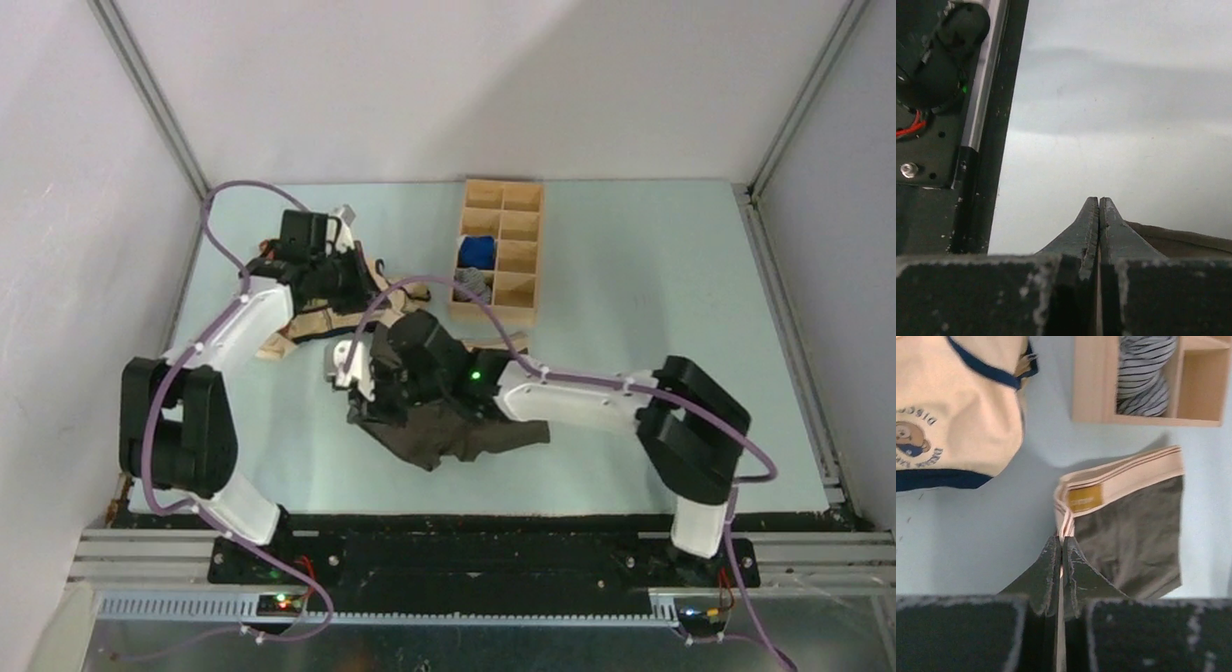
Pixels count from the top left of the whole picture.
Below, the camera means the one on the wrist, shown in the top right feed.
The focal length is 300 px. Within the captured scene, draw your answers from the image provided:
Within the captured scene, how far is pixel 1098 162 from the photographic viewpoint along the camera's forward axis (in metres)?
0.29

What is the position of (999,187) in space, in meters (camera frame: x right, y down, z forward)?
(-0.059, 0.019, 0.294)

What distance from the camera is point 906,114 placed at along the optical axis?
0.31 metres

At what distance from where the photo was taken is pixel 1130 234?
0.309 feet

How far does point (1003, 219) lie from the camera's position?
0.29 m

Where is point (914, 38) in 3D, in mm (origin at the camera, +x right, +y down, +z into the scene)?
(-98, -86, 212)

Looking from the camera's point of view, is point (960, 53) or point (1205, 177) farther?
point (960, 53)

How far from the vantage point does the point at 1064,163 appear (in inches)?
11.55

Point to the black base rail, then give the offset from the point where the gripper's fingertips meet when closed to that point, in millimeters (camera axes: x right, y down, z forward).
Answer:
(906, 104), offset (-159, -75, 141)

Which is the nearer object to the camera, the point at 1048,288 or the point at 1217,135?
the point at 1048,288

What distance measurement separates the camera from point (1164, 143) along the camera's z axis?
28.8 cm

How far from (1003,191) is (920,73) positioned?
11.9cm

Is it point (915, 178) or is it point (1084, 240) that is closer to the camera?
point (1084, 240)

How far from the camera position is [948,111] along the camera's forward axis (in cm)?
30.3

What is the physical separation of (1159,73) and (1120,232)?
0.26 metres

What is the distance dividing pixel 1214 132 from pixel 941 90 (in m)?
0.26

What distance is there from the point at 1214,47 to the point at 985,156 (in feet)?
0.88

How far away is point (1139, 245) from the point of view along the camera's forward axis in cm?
8.4
